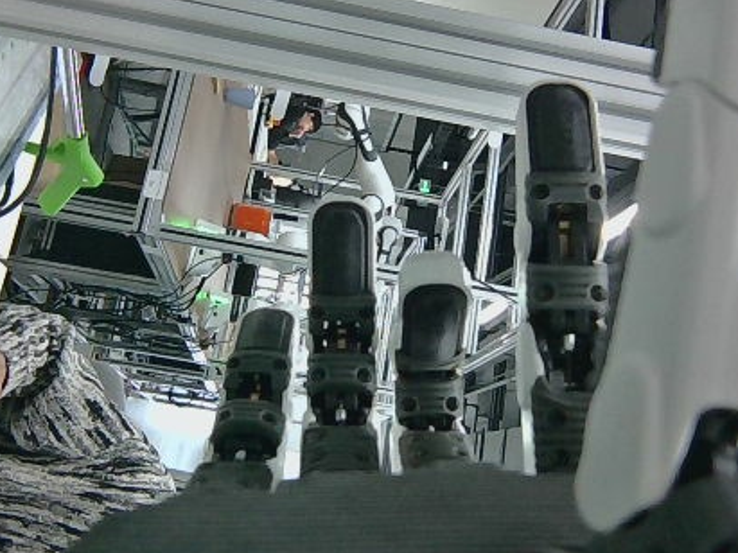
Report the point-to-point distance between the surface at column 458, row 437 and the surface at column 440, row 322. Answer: 3.2 centimetres
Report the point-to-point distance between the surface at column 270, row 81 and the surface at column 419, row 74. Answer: 8.8 centimetres
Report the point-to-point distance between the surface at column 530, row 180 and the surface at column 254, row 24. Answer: 32.9 centimetres
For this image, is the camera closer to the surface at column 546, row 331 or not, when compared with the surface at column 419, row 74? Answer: yes
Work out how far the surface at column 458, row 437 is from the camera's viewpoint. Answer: 22.7 centimetres
